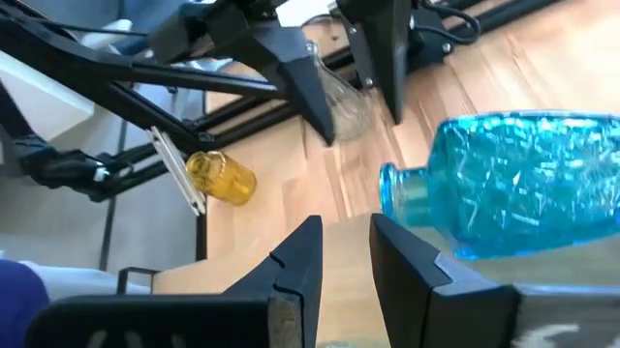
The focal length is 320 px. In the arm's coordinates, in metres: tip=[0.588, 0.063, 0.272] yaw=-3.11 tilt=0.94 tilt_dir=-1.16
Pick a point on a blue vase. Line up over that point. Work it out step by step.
Blue vase: pixel (513, 189)
Spot straight below the gripper: (444, 301)
Offset right in the picture ≈ 0.061 m
Offset up in the picture ≈ 0.027 m
Picture right, in the arm's axes = (cos(yaw), sin(yaw)) = (cos(-3.11), sin(-3.11)) = (-1.000, -0.032)
Picture up, in the arm's axes = (-sin(yaw), cos(yaw)) = (0.032, -1.000)
Move = offset right * picture right + offset up * picture up = 0.061 * (-1.000, -0.032) + 0.027 * (0.032, -1.000) = (-0.060, -0.029) m
Goal = tip + move = (0.588, 0.063) + (-0.060, -0.029) = (0.528, 0.034) m
Length of the move = sqrt((-0.060)^2 + (-0.029)^2) = 0.067 m
Lined up already (within 0.02 m)? 0.067 >= 0.02, so no
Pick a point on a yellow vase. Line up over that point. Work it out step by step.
Yellow vase: pixel (225, 180)
Spot straight below the gripper: (444, 301)
Offset right in the picture ≈ -0.251 m
Offset up in the picture ≈ 0.160 m
Picture right, in the arm's axes = (cos(yaw), sin(yaw)) = (cos(-3.11), sin(-3.11)) = (-1.000, -0.032)
Picture up, in the arm's axes = (-sin(yaw), cos(yaw)) = (0.032, -1.000)
Move = offset right * picture right + offset up * picture up = -0.251 * (-1.000, -0.032) + 0.160 * (0.032, -1.000) = (0.256, -0.152) m
Goal = tip + move = (0.588, 0.063) + (0.256, -0.152) = (0.844, -0.089) m
Length of the move = sqrt(0.256^2 + (-0.152)^2) = 0.298 m
Lined up already (within 0.02 m)? 0.298 >= 0.02, so no
